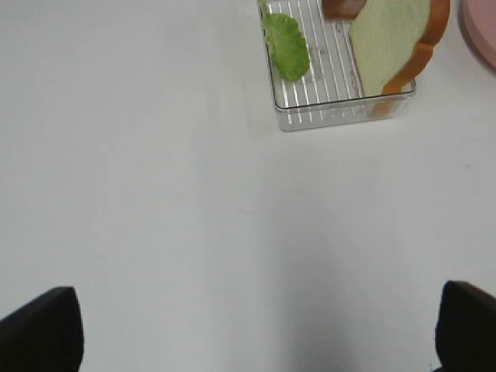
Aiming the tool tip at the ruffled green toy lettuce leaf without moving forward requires 1.3 inches to the right and 2.4 inches up.
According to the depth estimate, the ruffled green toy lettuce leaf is 18.0 inches from the camera.
